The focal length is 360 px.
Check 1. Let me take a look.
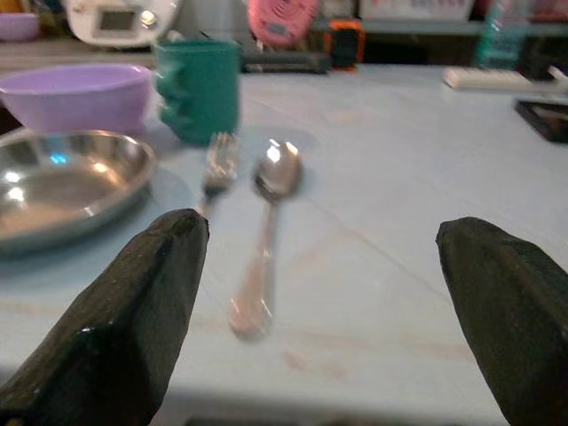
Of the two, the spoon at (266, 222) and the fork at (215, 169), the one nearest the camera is the spoon.
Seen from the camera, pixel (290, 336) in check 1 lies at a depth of 17 centimeters.
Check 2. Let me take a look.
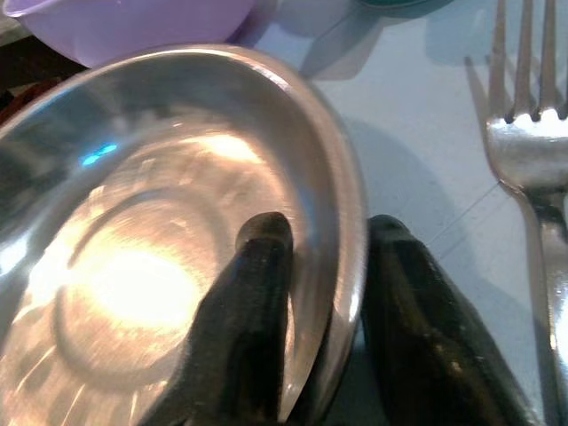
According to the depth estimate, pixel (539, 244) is 9 centimeters from the camera.
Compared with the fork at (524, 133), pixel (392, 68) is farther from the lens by 3 centimeters.
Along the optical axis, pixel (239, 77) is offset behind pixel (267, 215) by 2 centimeters.
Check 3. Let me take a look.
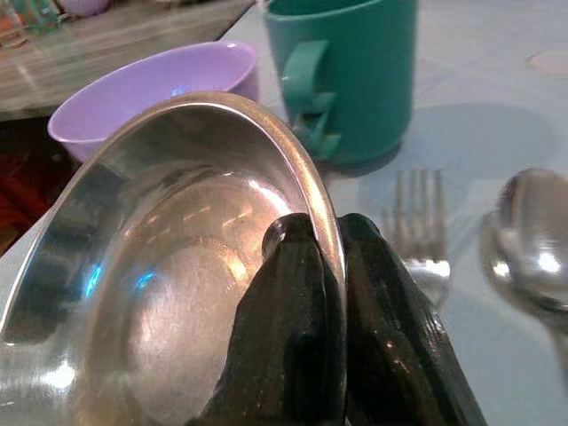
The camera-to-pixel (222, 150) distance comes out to 14 centimeters.
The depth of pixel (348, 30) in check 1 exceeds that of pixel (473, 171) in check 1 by 36 centimeters.
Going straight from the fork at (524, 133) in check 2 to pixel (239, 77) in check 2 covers 9 centimeters.
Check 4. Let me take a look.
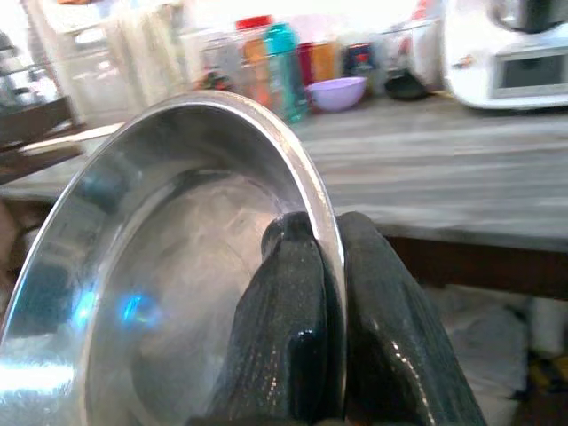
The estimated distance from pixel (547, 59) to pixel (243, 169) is 65 centimeters.
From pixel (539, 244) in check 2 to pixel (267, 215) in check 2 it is 7 centimeters.
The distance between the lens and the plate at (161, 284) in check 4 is 16 centimeters.
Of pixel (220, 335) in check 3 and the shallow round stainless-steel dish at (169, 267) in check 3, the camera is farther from the shallow round stainless-steel dish at (169, 267) in check 3.
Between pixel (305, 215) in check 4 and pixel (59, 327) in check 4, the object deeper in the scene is pixel (59, 327) in check 4.
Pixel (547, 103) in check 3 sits 22 centimeters from the camera.
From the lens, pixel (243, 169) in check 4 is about 14 centimeters away.
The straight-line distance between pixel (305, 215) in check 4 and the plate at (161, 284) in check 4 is 10 centimeters.
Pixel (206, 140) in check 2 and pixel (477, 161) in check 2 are 10 centimeters apart.
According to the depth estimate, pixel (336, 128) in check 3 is 17 centimeters from the camera.
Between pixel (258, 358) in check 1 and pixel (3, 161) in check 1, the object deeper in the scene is pixel (3, 161) in check 1.
